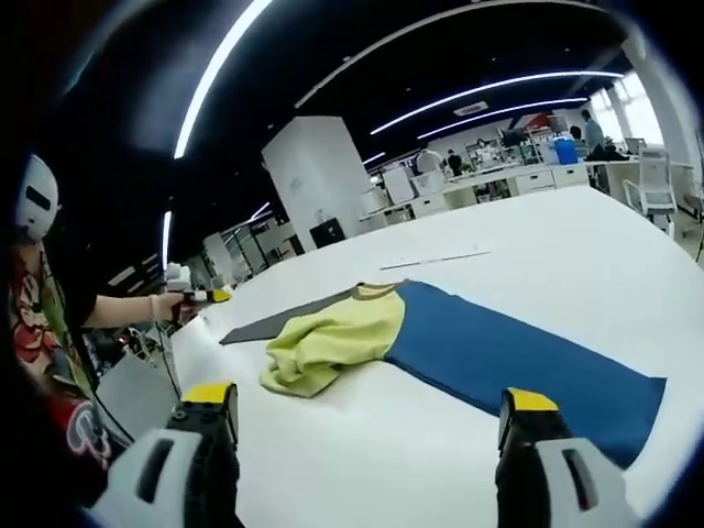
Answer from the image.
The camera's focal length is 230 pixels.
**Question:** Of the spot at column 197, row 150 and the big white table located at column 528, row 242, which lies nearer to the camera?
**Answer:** The big white table located at column 528, row 242.

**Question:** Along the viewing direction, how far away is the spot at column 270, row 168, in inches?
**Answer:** I'd say 123.9 inches.

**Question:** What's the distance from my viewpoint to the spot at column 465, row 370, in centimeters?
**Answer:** It's about 19.8 centimeters away.

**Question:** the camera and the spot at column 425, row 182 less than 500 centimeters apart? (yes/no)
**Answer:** Yes

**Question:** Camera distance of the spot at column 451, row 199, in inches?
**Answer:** It's roughly 92.7 inches from the lens.

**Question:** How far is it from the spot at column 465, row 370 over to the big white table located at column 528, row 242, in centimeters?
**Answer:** approx 34.6 centimeters

